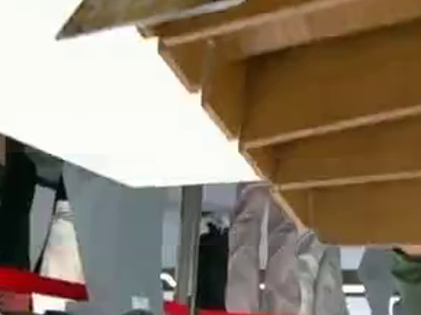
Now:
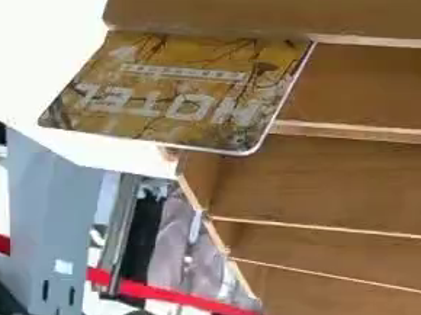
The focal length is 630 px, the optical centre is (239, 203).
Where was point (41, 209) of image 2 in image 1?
[108, 245]
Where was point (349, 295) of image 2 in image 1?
[395, 201]
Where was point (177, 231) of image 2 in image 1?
[247, 257]
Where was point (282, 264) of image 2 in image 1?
[323, 179]
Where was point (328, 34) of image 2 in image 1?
out of view
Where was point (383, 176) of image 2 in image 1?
[397, 58]
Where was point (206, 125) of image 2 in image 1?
out of view
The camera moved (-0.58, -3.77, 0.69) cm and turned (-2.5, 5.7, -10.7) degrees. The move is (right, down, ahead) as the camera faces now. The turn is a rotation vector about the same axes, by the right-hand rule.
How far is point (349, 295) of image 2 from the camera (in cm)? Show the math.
In image 1: (395, 201)
Lens distortion: small
With the camera's turn undone = (395, 201) rotated by (2.5, -5.7, 10.7) degrees = (330, 197)
Shift in y = 197 - 295 = -98 px
Pixels from centre = 197 - 203 = -6 px
Depth = (focal length * move down - pixels from centre * move ahead) / shift = (630 * (-3.77) - (-6) * 0.69) / (-98) = (-2375.1 - (-4.14)) / (-98) = -2370.96 / (-98) = 24.2 cm
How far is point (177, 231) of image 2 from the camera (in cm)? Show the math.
In image 1: (247, 257)
Lens distortion: small
With the camera's turn undone = (247, 257) rotated by (2.5, -5.7, 10.7) degrees = (177, 224)
Shift in y = 224 - 231 = -7 px, too small to triangulate
Estimated depth ~ 339.1 cm
